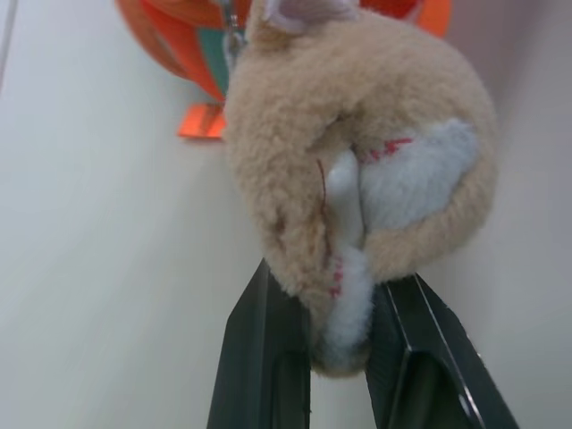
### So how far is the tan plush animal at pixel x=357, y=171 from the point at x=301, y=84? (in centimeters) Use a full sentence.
A straight line from the tan plush animal at pixel x=357, y=171 to the point at x=301, y=84 would be 1.8 centimeters long.

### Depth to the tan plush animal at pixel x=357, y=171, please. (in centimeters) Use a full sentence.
From where the picture was taken, the tan plush animal at pixel x=357, y=171 is about 6.4 centimeters away.

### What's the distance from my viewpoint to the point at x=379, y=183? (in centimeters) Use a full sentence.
The camera depth at the point at x=379, y=183 is 6.3 centimeters.

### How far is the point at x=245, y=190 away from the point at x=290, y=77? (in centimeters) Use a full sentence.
The Euclidean distance from the point at x=245, y=190 to the point at x=290, y=77 measures 2.2 centimeters.

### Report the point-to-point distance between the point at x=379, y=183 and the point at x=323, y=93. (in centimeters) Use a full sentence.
The straight-line distance between the point at x=379, y=183 and the point at x=323, y=93 is 1.9 centimeters.

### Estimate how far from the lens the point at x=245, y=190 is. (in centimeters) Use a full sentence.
The camera depth at the point at x=245, y=190 is 6.5 centimeters.

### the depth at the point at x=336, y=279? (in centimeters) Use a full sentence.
The point at x=336, y=279 lies at roughly 6.5 centimeters from the camera.

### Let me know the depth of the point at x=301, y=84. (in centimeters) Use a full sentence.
The picture puts the point at x=301, y=84 at a depth of 6.2 centimeters.

